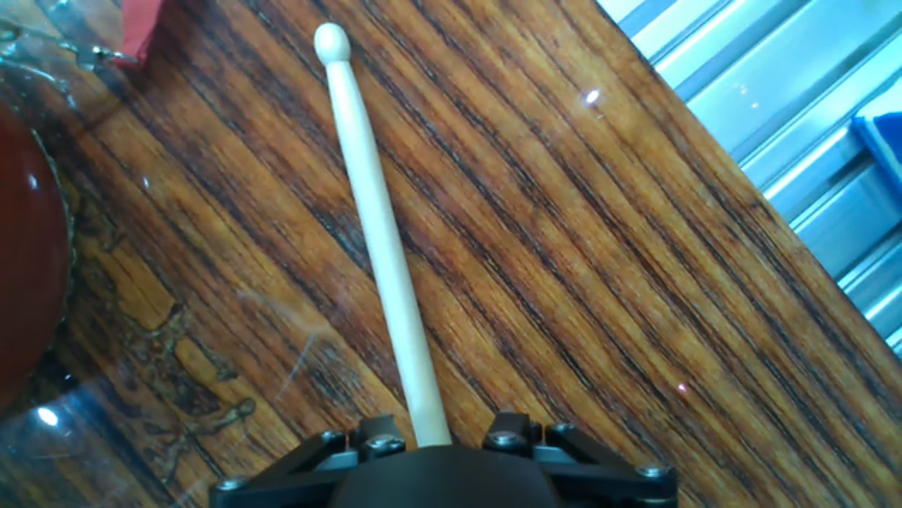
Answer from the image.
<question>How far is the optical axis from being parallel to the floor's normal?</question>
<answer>approximately 6°</answer>
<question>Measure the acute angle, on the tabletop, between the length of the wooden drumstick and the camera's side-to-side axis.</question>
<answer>approximately 76°</answer>
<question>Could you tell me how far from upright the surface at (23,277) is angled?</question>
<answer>approximately 4°</answer>
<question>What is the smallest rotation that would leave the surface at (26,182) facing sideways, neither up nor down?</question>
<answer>approximately 0°</answer>
